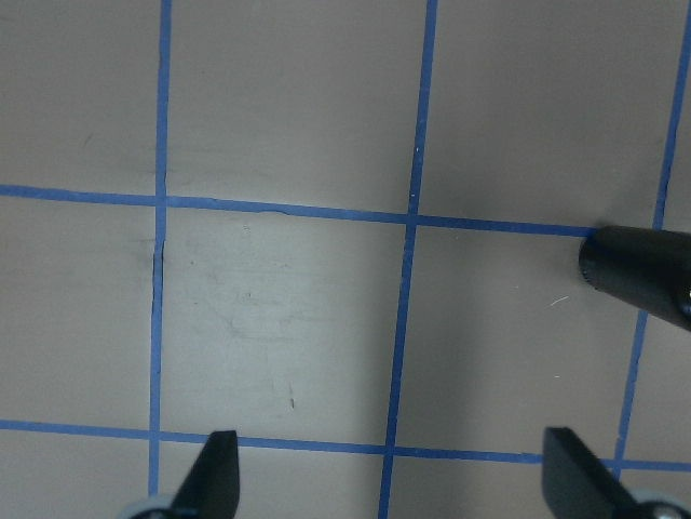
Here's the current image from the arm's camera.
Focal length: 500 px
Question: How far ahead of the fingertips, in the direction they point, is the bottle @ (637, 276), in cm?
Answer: 22.7

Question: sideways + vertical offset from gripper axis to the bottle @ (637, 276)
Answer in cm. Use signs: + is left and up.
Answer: -21.0, 2.2

